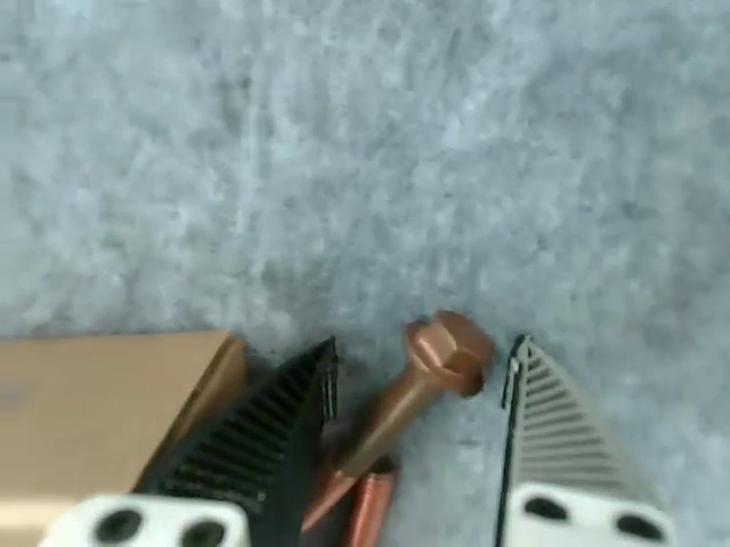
the copper bolt at x=403, y=402–the surface at x=349, y=261 distance ... 0.034 meters
camera range to the copper bolt at x=403, y=402 ... 0.117 meters
depth of the grey carpet at x=342, y=137 ... 0.104 meters
